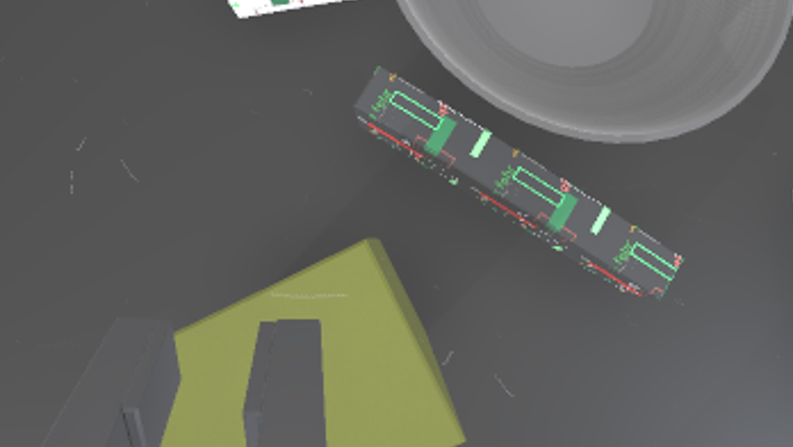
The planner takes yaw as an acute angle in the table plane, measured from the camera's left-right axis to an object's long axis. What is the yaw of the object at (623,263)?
32°
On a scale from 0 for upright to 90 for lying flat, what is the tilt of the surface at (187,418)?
90°
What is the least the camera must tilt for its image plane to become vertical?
89°
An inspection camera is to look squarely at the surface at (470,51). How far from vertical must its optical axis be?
55°
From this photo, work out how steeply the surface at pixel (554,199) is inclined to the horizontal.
0°
